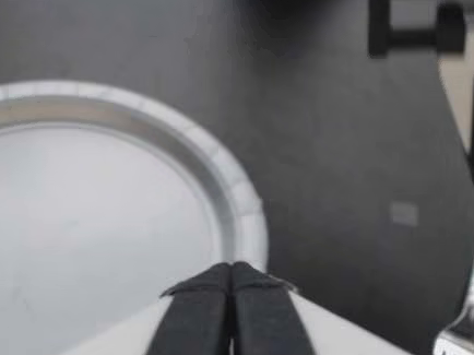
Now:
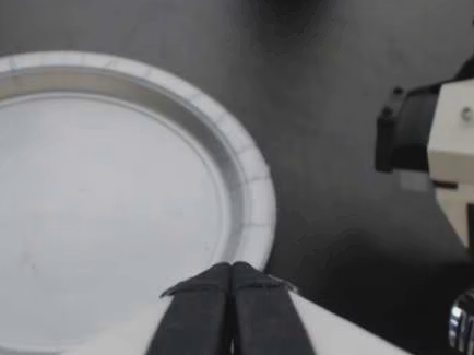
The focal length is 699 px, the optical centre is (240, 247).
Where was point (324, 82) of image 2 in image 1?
[317, 113]
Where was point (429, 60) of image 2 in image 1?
[421, 91]
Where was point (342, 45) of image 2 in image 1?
[335, 75]
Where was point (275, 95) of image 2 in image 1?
[268, 126]
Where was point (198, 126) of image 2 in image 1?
[191, 158]
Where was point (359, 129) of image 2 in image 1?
[351, 162]
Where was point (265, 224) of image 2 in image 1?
[257, 259]
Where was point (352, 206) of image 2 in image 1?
[343, 241]
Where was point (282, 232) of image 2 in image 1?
[273, 267]
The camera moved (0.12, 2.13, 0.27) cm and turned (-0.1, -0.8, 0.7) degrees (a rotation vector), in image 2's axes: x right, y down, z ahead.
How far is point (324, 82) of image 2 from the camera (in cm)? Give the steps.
Match in image 1: (317, 113)
Lens distortion: small
With the camera's turn undone = (317, 113) rotated by (0.1, 0.8, -0.7) degrees = (325, 111)
Parallax in y = 111 - 82 = 29 px
Pixels from centre = 111 - 247 = -136 px
Depth = (focal length * move down - pixels from centre * move ahead) / parallax = (699 * 2.13 - (-136) * 0.27) / 29 = (1488.87 - (-36.72)) / 29 = 1525.59 / 29 = 52.6 cm
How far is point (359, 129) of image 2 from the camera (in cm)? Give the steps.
Match in image 1: (351, 162)
Lens distortion: small
With the camera's turn undone = (351, 162) rotated by (0.1, 0.8, -0.7) degrees = (360, 159)
Parallax in y = 159 - 129 = 30 px
Pixels from centre = 159 - 247 = -88 px
Depth = (focal length * move down - pixels from centre * move ahead) / parallax = (699 * 2.13 - (-88) * 0.27) / 30 = (1488.87 - (-23.76)) / 30 = 1512.63 / 30 = 50.4 cm
